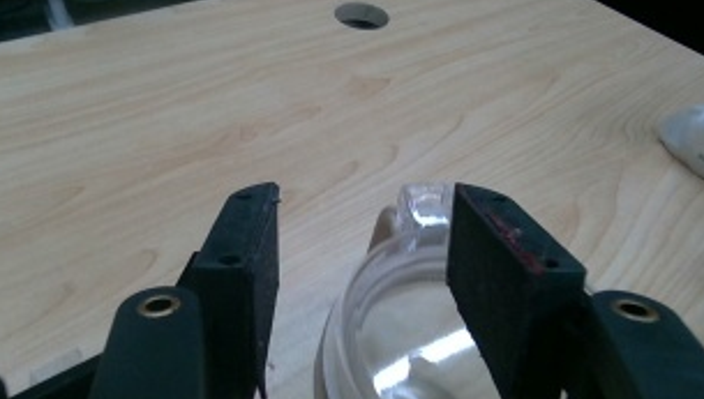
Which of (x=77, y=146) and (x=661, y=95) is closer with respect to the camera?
(x=77, y=146)

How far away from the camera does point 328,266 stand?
264mm

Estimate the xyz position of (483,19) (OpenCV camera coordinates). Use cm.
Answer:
(12.2, -16.8, 47.4)

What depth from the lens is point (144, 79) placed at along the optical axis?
34.5 cm

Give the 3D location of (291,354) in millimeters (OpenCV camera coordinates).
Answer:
(-28, 71, 229)

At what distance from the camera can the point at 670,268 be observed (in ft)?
0.975

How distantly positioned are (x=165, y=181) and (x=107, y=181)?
33 millimetres

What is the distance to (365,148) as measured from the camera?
33.0 cm

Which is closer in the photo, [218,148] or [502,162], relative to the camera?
[218,148]

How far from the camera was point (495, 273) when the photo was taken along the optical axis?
8.5 centimetres

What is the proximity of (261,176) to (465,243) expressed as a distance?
0.217 m

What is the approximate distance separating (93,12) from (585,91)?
141.8 cm

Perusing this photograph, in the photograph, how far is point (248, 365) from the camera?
0.251 feet

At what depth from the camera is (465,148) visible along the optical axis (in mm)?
344

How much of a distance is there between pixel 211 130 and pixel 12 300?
0.150 metres

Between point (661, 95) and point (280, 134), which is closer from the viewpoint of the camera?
point (280, 134)

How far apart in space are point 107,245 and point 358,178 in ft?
0.486

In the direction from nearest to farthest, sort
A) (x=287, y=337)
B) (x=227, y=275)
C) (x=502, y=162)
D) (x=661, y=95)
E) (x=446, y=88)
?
(x=227, y=275)
(x=287, y=337)
(x=502, y=162)
(x=446, y=88)
(x=661, y=95)

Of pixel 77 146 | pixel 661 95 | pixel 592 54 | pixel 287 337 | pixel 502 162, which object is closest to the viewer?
pixel 287 337

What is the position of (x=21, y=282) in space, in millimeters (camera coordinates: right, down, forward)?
(-159, 40, 230)

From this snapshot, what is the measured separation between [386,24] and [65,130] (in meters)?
0.277

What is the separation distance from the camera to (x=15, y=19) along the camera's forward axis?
56.07 inches

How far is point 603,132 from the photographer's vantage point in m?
0.378
